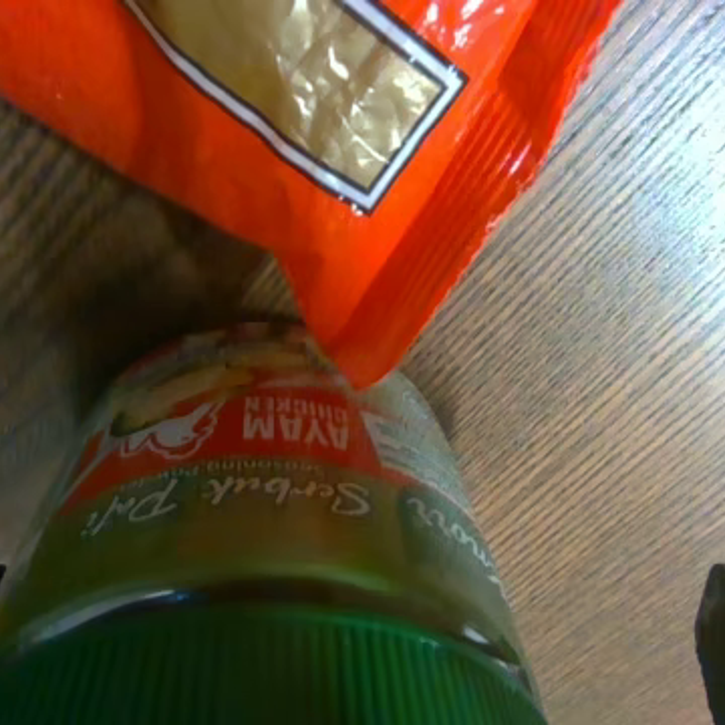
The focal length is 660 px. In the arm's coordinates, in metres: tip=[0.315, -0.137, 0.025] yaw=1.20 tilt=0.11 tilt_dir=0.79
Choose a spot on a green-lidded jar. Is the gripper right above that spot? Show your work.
Green-lidded jar: pixel (252, 583)
Spot straight below the gripper: (345, 459)
Offset right in the picture ≈ -0.012 m
Offset up in the picture ≈ 0.032 m, ignoring height (the point only appears below the landing spot because of the viewpoint)
Picture right, in the arm's axes = (cos(yaw), sin(yaw)) = (cos(1.20), sin(1.20)) = (0.362, 0.932)
Picture up, in the arm's axes = (-sin(yaw), cos(yaw)) = (-0.932, 0.362)
Move = offset right · picture right + offset up · picture up = -0.012 · (0.362, 0.932) + 0.032 · (-0.932, 0.362) = (-0.034, 0.000) m
New position = tip + move = (0.315, -0.137) + (-0.034, 0.000) = (0.281, -0.137) m
Length of the move = √((-0.034)² + 0.000²) = 0.034 m
Lined up (within 0.02 m)? 0.034 ≥ 0.02, so no
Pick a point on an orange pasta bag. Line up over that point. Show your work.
Orange pasta bag: pixel (341, 121)
Spot straight below the gripper: (345, 459)
Offset right in the picture ≈ -0.002 m
Offset up in the picture ≈ 0.066 m
Picture right, in the arm's axes = (cos(yaw), sin(yaw)) = (cos(1.20), sin(1.20)) = (0.362, 0.932)
Picture up, in the arm's axes = (-sin(yaw), cos(yaw)) = (-0.932, 0.362)
Move = offset right · picture right + offset up · picture up = -0.002 · (0.362, 0.932) + 0.066 · (-0.932, 0.362) = (-0.062, 0.022) m
New position = tip + move = (0.315, -0.137) + (-0.062, 0.022) = (0.253, -0.115) m
Length of the move = √((-0.062)² + 0.022²) = 0.066 m
Lined up before the move (within 0.02 m)? 0.066 ≥ 0.02, so no
